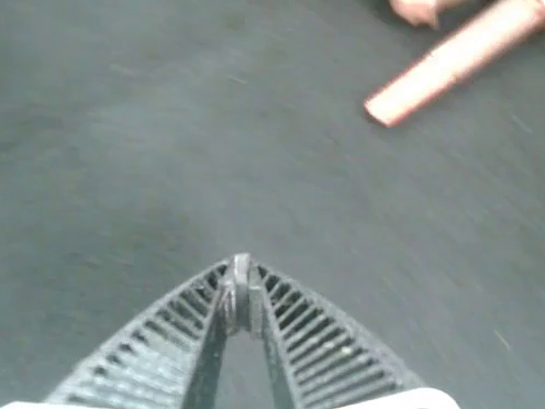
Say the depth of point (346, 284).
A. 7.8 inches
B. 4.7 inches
A
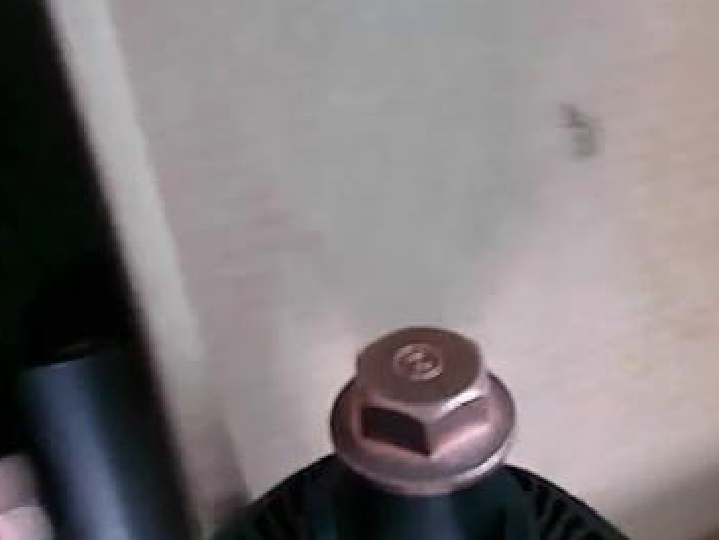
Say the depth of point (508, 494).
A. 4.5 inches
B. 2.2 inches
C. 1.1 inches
A
